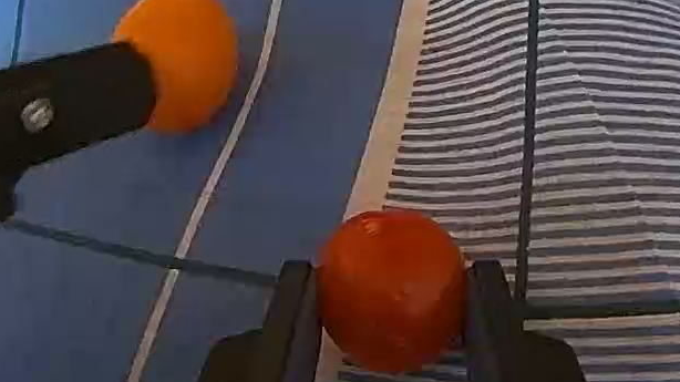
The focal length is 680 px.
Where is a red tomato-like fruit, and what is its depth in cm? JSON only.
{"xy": [389, 267], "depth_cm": 11.3}
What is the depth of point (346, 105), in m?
0.166
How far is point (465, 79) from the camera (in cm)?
15.7
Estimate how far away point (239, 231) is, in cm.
15.0
